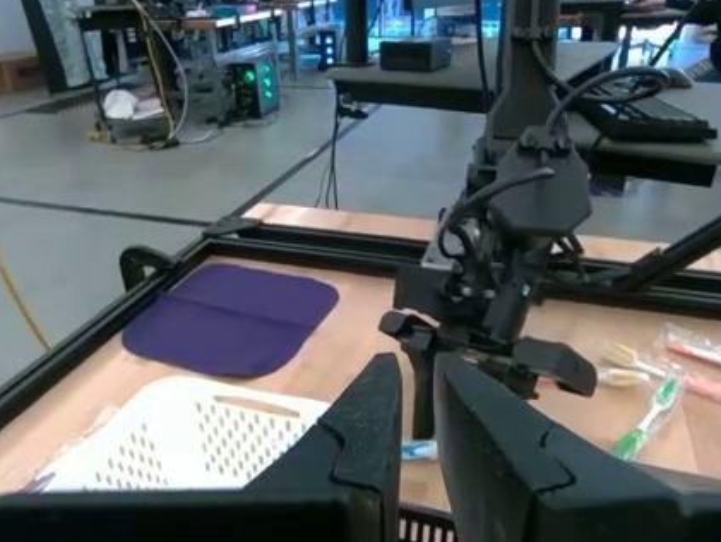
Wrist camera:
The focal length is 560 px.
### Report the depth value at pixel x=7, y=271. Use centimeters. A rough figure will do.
251 cm.

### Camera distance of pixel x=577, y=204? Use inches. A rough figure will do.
14 in.

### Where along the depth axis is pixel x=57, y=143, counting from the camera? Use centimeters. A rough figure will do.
431 cm.

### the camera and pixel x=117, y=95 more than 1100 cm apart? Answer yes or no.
No.

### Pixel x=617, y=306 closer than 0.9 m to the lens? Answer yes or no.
Yes.

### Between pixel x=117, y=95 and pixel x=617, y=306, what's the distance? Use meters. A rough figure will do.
4.67 m.

